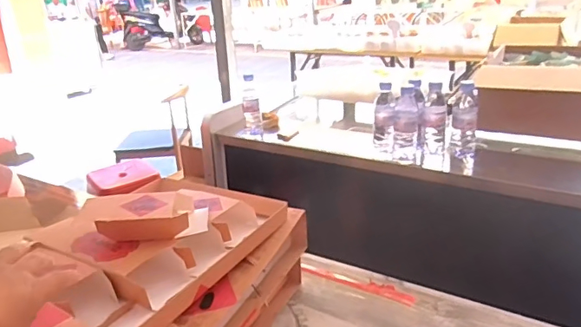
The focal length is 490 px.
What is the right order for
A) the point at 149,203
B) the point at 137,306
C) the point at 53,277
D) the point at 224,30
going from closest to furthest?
the point at 53,277 → the point at 137,306 → the point at 149,203 → the point at 224,30

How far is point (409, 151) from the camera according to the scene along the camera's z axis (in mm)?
1239

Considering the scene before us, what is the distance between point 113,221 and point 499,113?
1143 millimetres

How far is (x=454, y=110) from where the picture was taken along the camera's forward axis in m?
1.21

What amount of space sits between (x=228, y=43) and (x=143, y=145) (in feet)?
2.52

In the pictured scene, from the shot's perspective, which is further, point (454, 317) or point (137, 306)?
point (454, 317)

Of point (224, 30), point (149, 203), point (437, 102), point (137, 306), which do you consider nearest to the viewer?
point (137, 306)

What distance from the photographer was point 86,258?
0.65 m

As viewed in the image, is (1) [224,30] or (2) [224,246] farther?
(1) [224,30]

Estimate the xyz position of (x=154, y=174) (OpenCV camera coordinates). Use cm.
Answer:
(-65.0, 5.4, 228.9)

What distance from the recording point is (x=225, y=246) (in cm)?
74.8

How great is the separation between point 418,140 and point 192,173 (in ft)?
4.37

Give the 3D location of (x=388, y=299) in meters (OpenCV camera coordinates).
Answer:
(0.169, 0.237, 0.872)

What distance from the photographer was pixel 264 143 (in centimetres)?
142.1

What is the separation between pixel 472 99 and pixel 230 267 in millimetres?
778

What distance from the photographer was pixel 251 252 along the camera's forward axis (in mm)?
759

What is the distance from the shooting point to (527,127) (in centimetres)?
137.7

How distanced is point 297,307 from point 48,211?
740 millimetres

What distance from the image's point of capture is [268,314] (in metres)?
0.83

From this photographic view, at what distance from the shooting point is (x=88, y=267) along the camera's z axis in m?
0.63

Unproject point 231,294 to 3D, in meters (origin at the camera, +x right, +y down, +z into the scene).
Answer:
(-0.083, 0.185, 0.691)

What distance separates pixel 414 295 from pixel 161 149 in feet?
6.89

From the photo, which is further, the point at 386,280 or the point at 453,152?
the point at 453,152
